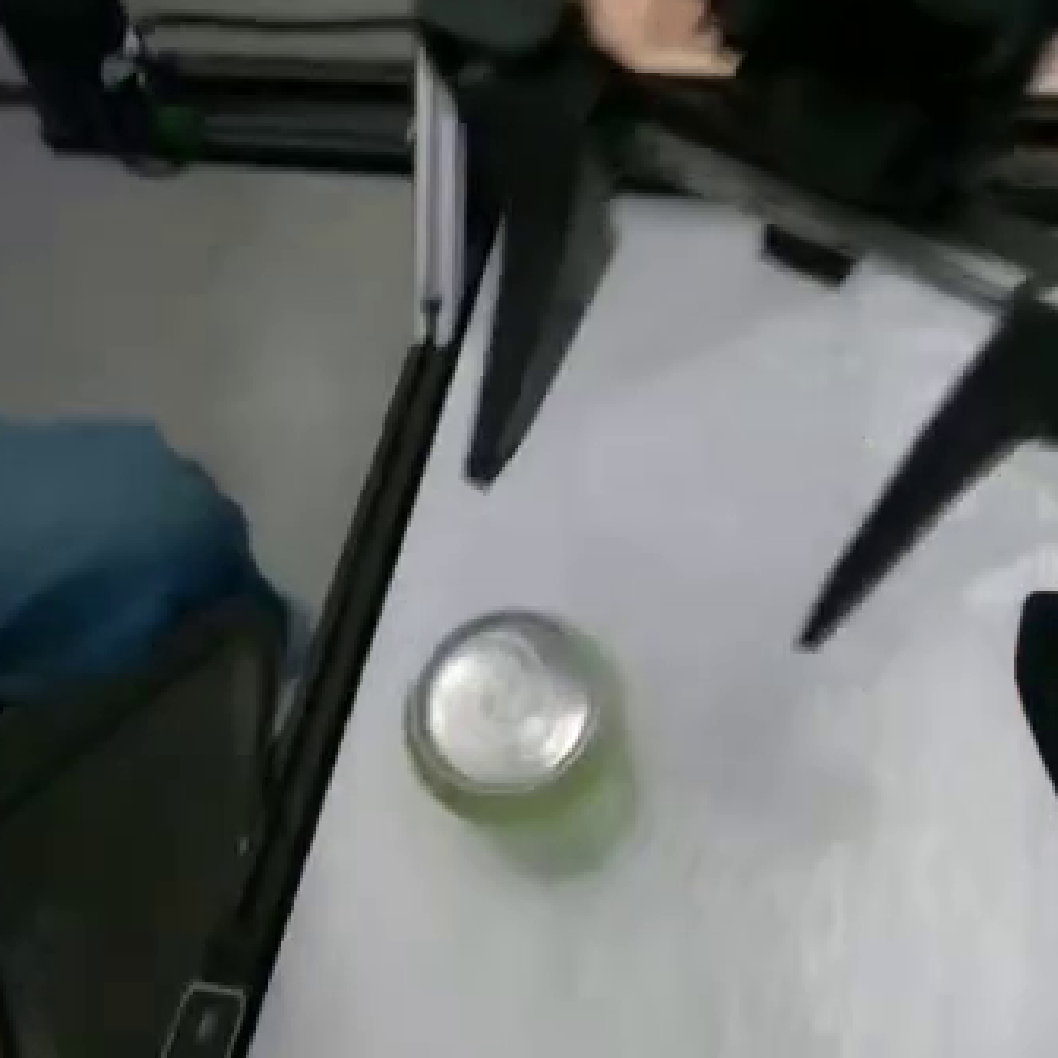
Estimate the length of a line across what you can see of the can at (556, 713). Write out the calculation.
Actual size ≈ 5.9 cm
Edges: (472, 815), (605, 655)
Size in pixels = √((605 - 472)² + (815 - 655)²) = 208 px
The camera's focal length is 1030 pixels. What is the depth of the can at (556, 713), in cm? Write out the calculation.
Distance = focal length · actual size / size in pixels = 1030 · 5.9 / 208 = 29.2 cm
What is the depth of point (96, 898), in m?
0.073
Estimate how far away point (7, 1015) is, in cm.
6.4
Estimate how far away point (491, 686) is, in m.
0.298
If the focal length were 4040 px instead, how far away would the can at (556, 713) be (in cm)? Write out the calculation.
Distance = focal length · actual size / size in pixels = 4040 · 5.9 / 208 = 114.6 cm
